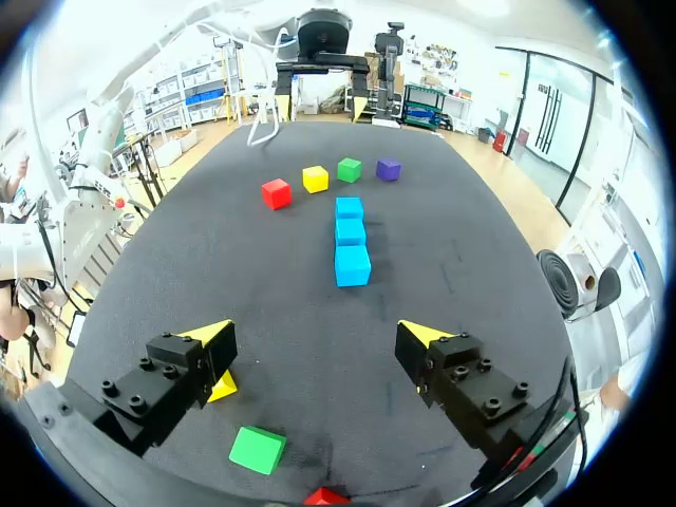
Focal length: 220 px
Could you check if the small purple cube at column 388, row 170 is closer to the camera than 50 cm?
Yep.

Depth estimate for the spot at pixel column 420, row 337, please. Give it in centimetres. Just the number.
8

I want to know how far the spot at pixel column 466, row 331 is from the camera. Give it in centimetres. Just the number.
18

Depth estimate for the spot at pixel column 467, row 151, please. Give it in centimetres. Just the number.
270

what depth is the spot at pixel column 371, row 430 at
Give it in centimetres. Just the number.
13

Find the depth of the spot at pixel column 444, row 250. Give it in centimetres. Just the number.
26

